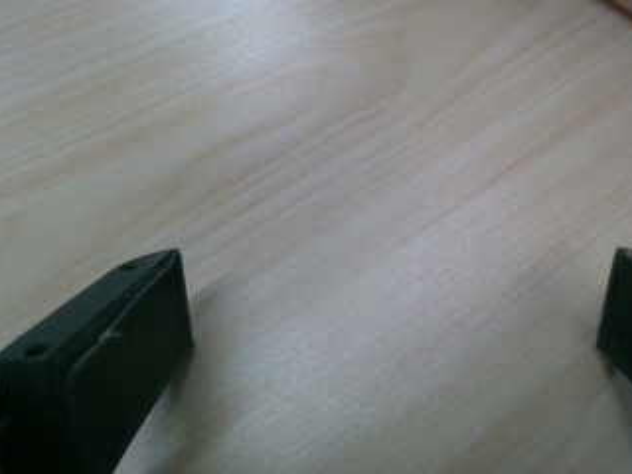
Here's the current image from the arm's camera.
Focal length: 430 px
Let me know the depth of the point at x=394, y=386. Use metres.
About 0.092 metres
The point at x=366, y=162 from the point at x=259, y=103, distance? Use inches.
About 1.5 inches
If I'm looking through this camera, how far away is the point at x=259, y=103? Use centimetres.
About 13.2 centimetres
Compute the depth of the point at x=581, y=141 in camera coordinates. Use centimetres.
About 11.7 centimetres
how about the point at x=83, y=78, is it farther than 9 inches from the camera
No
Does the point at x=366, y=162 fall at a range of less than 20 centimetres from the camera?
Yes
